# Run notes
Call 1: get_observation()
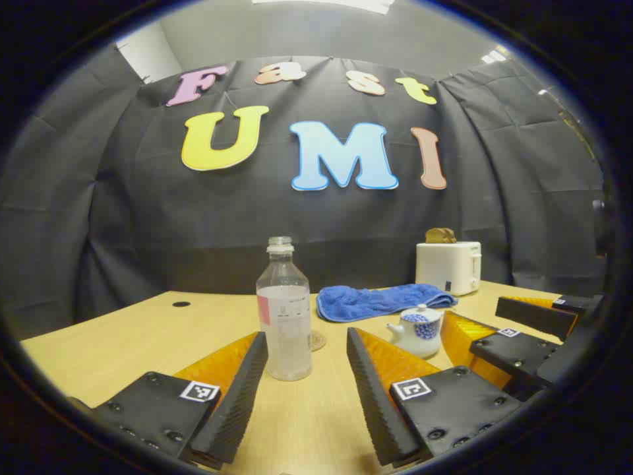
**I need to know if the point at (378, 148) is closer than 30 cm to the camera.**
nope

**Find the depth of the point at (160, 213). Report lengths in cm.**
65.1 cm

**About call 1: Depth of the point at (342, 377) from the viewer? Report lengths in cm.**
22.0 cm

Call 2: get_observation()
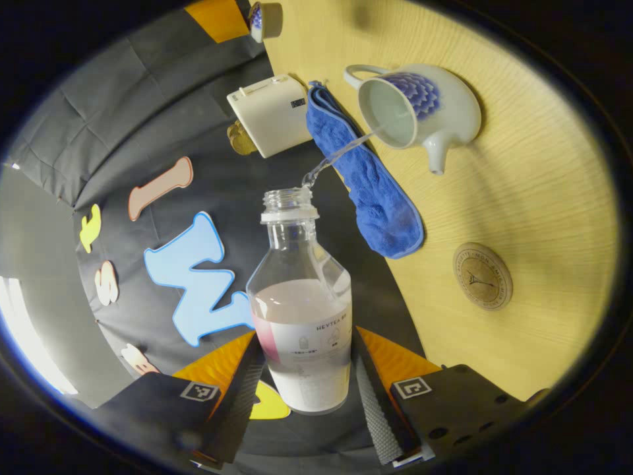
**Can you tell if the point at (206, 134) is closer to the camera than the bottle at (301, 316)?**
nope

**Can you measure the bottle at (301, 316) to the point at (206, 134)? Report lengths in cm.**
74.2 cm

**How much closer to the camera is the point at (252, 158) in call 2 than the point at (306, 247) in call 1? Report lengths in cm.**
14.7 cm

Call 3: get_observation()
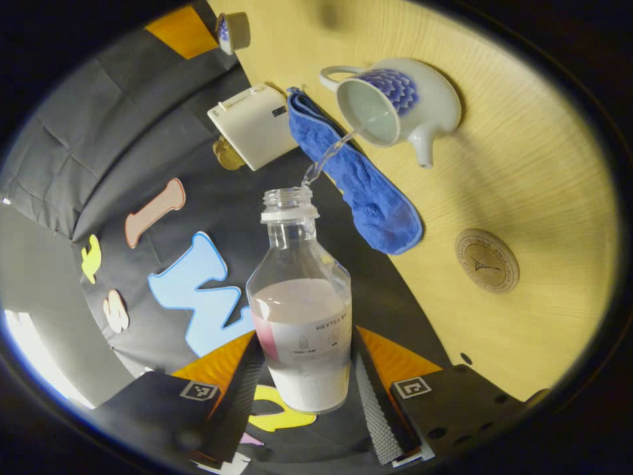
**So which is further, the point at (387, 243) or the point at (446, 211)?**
the point at (387, 243)

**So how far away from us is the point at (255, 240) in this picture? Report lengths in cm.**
54.4 cm

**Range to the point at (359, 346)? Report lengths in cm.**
10.7 cm

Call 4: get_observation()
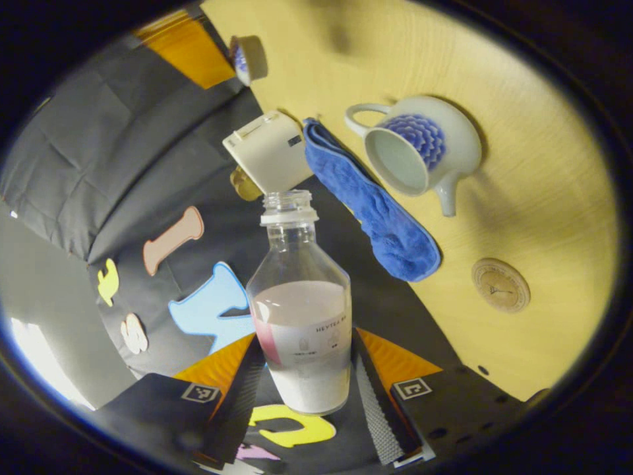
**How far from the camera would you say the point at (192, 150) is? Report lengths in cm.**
48.2 cm

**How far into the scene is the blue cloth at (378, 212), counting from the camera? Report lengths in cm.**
37.5 cm

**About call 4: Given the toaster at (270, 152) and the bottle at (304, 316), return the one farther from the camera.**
the toaster

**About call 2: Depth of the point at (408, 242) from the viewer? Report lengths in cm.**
32.3 cm

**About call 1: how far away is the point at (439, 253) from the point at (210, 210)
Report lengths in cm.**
79.7 cm

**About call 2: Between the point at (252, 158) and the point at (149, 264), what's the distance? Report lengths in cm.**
55.0 cm

